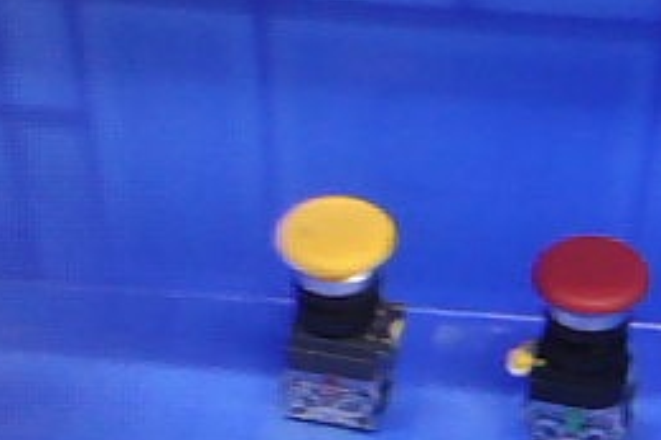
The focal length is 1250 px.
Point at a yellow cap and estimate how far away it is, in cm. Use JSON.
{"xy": [334, 237], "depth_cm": 40.5}
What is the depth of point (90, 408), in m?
0.44
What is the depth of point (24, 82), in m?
0.45
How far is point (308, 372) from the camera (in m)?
0.43
